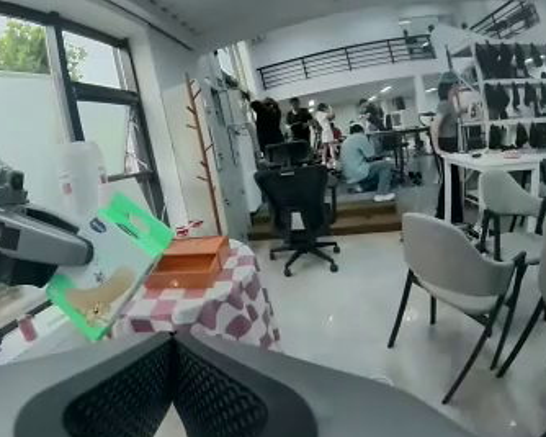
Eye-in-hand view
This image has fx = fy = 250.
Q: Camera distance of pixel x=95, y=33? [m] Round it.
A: 1.54m
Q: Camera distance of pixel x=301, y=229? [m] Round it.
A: 2.03m
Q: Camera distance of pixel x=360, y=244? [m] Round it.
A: 2.61m
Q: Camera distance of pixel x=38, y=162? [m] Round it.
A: 1.10m
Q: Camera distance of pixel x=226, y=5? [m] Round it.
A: 2.46m
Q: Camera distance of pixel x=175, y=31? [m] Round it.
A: 2.38m
